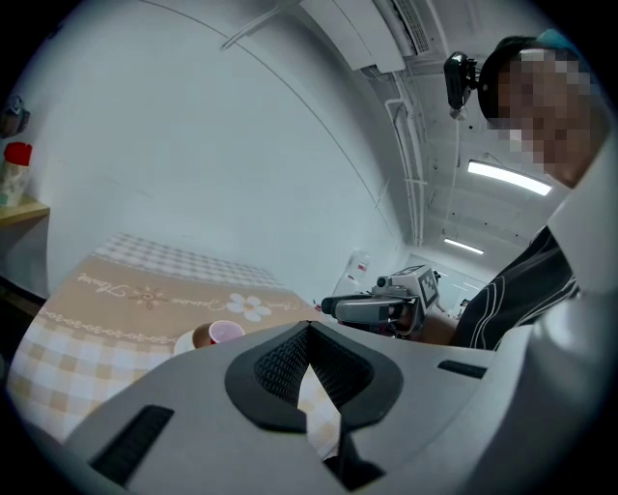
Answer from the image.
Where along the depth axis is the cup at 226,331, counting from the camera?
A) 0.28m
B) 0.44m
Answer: A
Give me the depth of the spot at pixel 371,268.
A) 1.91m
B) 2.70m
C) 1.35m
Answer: B
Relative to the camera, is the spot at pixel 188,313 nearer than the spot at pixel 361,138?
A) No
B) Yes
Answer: B
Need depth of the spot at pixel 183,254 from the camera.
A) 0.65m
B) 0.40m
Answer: A
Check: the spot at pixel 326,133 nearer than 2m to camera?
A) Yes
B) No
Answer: A
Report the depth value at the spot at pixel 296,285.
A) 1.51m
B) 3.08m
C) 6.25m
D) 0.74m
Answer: A
